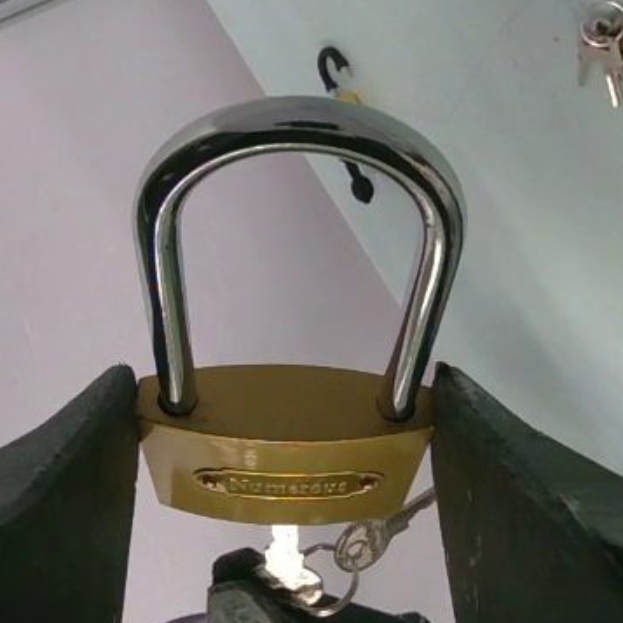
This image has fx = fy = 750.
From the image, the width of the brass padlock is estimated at 50 millimeters.
